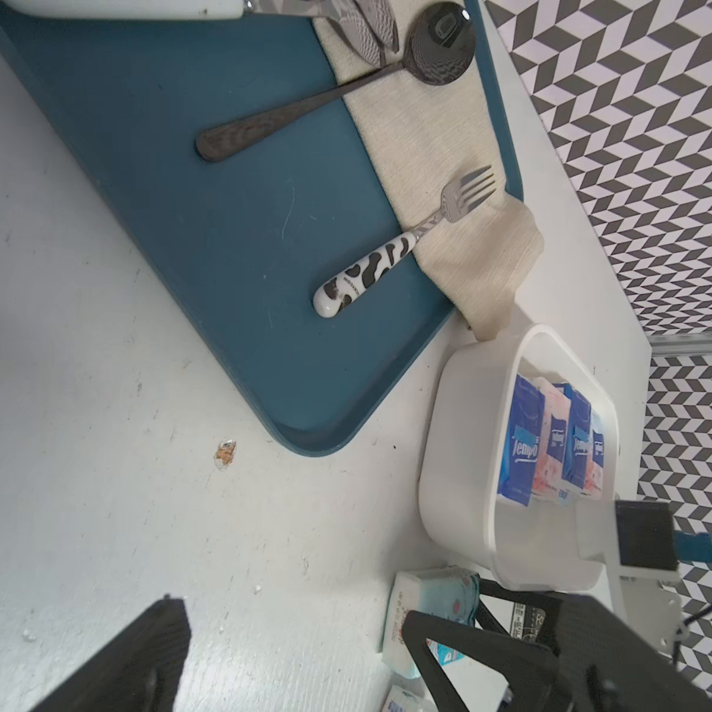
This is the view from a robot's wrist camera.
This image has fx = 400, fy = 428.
Which way along the image's horizontal axis does the fork at (461, 196) need to go to meet the blue tray at (247, 228)? Reply with left or right. Left.
Judging by the photo, is the blue tray at (247, 228) more to the left or more to the right than the white storage box at (453, 478)? Left.
Is the blue tray at (247, 228) positioned on the right or on the left of the beige cloth at (425, 127), as seen in the image? Left.
If someone dragged the blue tray at (247, 228) to the fork at (461, 196), would that drag bring the object closer to the camera or farther from it? Farther.
Up or down in the image: which way must the beige cloth at (425, 127) move to reach the white storage box at (453, 478)? Down.
In the displayed image, does the fork at (461, 196) lie down or up relative to the white storage box at (453, 478)? Up.
